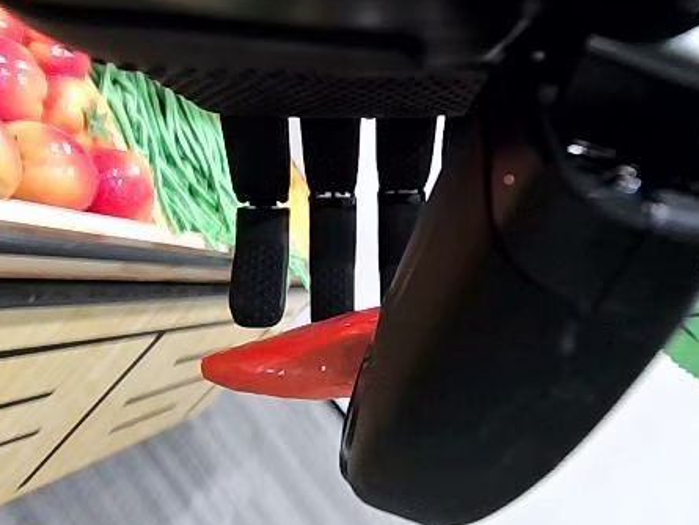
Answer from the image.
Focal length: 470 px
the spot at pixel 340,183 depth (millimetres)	150
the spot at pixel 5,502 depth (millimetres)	765
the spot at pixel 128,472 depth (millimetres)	1028
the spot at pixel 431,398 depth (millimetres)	79
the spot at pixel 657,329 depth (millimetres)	61
